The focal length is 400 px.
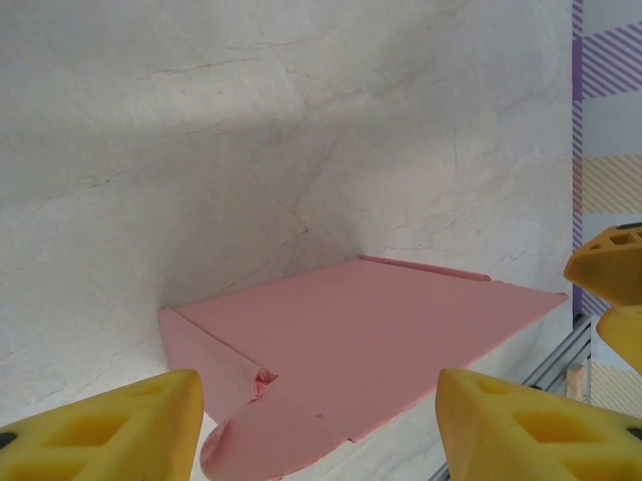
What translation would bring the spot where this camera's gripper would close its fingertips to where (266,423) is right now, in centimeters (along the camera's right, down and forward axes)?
(-1.5, 1.8, 2.2)

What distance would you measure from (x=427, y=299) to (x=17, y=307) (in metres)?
0.19

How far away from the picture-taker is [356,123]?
28.5cm

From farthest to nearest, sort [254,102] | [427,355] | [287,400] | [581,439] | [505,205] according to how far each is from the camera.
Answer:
[505,205] → [254,102] → [427,355] → [287,400] → [581,439]

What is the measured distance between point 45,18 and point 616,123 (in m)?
0.68

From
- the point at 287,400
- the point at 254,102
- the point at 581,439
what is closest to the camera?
the point at 581,439

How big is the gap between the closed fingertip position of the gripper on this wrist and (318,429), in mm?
23

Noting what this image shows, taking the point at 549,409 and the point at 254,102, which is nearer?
the point at 549,409

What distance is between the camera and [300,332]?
0.17 meters

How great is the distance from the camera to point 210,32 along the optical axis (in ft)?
0.69

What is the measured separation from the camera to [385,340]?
160mm

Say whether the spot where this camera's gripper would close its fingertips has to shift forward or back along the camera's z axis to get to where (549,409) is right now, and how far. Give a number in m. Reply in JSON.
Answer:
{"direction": "back", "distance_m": 0.023}

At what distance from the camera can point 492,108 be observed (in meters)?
0.40

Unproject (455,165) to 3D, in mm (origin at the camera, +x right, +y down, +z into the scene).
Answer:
(132, -71, 368)

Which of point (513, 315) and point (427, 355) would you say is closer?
point (427, 355)

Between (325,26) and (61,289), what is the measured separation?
221 mm

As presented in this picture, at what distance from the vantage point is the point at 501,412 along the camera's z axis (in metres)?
0.07

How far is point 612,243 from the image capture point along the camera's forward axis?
0.21 m

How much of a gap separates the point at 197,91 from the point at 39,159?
0.08 m

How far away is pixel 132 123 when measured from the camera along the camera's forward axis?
0.19 m

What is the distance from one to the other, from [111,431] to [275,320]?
120mm

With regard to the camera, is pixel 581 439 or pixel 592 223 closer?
pixel 581 439

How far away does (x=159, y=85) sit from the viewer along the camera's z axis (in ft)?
0.65

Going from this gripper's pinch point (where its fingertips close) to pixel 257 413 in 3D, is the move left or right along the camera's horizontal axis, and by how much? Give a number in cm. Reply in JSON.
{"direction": "left", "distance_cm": 1.8}

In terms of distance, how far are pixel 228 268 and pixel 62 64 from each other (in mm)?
126

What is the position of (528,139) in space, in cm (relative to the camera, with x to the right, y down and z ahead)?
(24.9, -12.0, 45.8)

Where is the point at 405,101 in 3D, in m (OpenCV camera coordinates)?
(0.073, -0.113, 0.316)
